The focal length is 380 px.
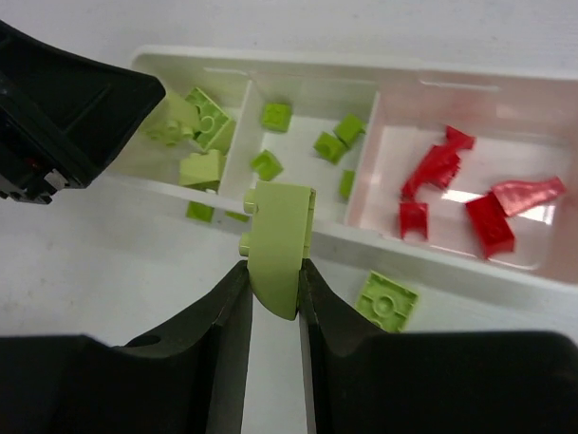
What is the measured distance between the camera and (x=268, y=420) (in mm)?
254

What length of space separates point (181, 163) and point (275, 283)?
0.157 metres

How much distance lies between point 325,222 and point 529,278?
0.312 feet

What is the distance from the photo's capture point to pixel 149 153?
0.941 feet

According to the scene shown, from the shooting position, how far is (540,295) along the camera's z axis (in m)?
0.209

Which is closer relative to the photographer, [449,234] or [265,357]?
[449,234]

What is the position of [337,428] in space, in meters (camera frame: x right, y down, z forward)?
(0.008, 0.036, 0.064)

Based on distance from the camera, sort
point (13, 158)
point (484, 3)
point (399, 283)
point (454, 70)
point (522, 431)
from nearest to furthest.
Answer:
point (522, 431), point (13, 158), point (454, 70), point (399, 283), point (484, 3)

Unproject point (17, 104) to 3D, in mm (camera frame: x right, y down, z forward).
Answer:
(-111, -46, 152)

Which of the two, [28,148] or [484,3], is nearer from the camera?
[28,148]

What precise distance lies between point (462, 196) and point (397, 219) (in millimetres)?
42

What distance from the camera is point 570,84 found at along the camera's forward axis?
0.560ft

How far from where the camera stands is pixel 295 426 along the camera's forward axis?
0.247 metres

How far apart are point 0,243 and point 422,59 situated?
42.6cm

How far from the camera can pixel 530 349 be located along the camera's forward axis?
0.033m

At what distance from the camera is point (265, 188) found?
0.489 ft

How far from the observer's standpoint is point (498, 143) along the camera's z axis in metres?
0.227

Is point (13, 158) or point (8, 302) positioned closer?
point (13, 158)

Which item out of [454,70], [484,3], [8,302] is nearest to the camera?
[454,70]

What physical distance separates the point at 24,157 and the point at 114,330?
191 mm

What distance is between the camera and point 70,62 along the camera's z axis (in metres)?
0.180

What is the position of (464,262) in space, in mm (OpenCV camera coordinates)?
(81, 21, 171)

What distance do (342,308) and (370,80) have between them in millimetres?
159
